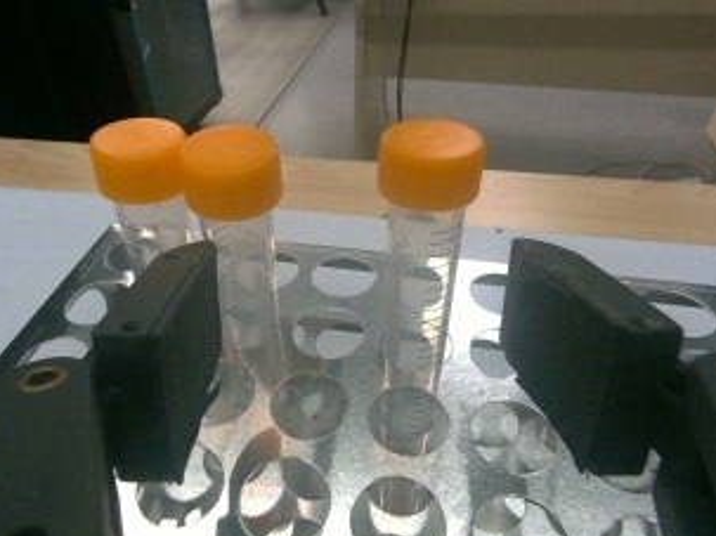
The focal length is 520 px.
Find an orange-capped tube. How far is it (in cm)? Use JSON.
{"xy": [431, 149], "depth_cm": 9.9}
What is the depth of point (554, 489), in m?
0.105
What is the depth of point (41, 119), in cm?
125.9
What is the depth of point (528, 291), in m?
0.094
